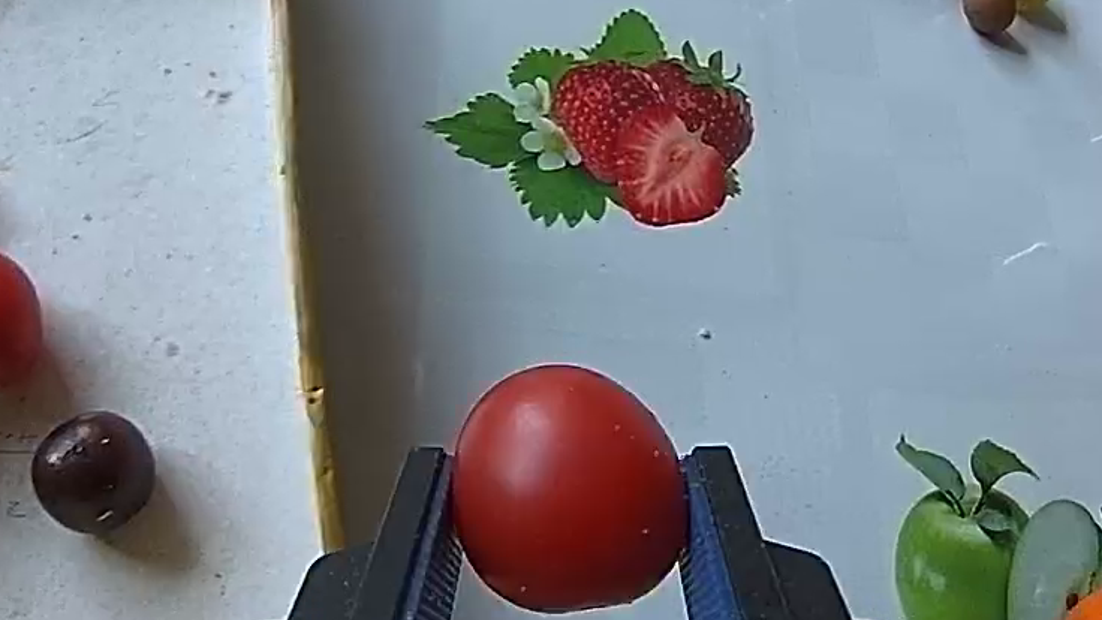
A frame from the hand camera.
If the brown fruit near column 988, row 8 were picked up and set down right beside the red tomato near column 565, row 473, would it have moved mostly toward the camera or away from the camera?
toward the camera

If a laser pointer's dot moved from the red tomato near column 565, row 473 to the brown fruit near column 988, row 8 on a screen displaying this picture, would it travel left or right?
right

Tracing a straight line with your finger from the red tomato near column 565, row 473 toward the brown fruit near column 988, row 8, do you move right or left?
right

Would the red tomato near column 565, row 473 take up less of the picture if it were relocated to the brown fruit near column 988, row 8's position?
yes

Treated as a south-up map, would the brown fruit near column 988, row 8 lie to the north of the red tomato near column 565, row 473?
no

